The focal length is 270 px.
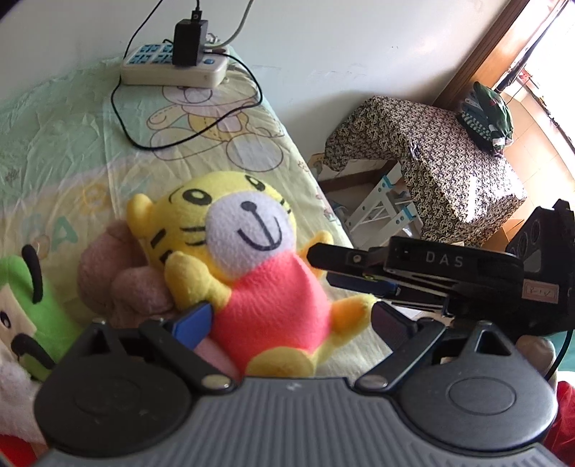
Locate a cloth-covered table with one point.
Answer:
[431,161]

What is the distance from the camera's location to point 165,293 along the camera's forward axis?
13.4 centimetres

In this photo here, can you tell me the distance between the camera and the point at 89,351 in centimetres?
6.5

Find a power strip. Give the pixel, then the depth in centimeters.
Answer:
(173, 68), 29.0 centimeters

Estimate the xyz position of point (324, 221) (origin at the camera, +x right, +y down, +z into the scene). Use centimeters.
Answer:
(3.0, -2.0, 28.3)

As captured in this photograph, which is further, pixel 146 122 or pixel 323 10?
pixel 323 10

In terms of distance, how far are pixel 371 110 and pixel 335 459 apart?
0.843m

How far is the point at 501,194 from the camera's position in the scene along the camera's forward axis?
742mm

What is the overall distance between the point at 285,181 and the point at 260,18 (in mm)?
399

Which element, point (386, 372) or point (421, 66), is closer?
point (386, 372)

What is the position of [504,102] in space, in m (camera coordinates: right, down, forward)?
(0.863, -0.569, 0.750)

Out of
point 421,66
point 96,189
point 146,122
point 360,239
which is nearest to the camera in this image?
point 96,189

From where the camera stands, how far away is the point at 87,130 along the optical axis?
24.4cm

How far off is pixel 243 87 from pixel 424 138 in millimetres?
581

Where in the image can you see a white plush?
(14,395)

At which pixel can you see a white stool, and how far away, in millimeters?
[381, 208], 1010 millimeters

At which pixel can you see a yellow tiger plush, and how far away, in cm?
(252,258), 14.9 cm

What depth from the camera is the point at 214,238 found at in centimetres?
14.5

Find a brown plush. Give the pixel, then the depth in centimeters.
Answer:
(119, 273), 14.3 centimeters

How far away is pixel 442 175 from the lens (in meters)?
0.633

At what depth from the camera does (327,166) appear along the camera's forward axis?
104.4cm

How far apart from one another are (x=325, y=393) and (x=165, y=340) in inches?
2.16

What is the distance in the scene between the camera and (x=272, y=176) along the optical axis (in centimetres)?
29.0
